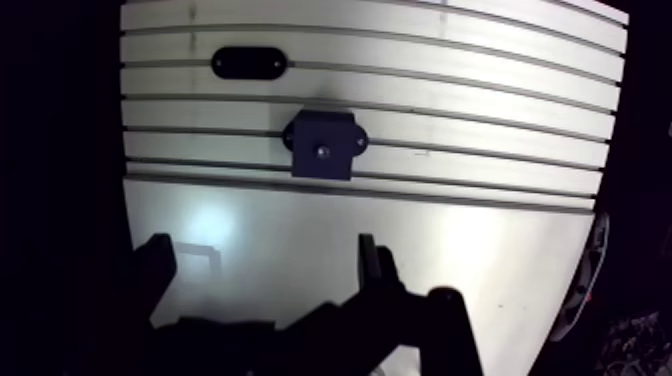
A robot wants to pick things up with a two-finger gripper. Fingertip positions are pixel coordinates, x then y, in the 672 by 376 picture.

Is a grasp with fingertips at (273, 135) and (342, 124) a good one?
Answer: No

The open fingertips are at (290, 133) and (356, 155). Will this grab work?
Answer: Yes

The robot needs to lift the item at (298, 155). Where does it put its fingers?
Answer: [[289, 142], [358, 147]]

